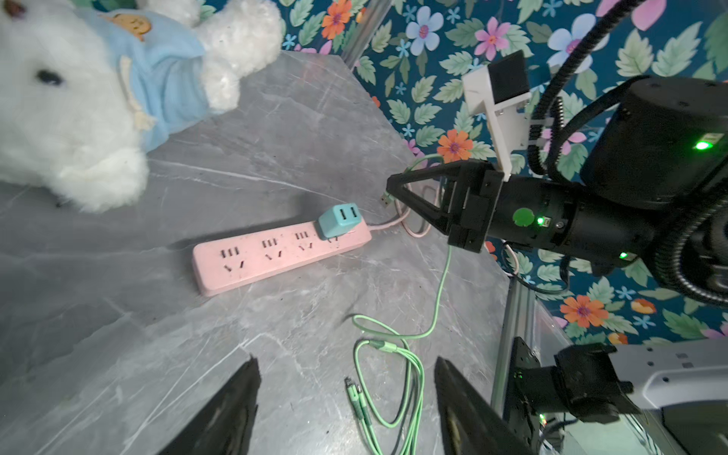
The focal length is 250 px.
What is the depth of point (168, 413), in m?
0.196
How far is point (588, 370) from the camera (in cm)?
35.9
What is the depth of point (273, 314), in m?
0.277
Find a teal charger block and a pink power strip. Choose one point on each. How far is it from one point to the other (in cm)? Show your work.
Teal charger block: at (337, 222), depth: about 29.4 cm
Pink power strip: at (233, 261), depth: about 25.0 cm
Difference across the image: about 10.6 cm
Depth difference = 29.4 - 25.0 = 4.4 cm
Straight-line distance = sqrt(difference across the image^2 + depth difference^2) = sqrt(10.6^2 + 4.4^2) = 11.5 cm
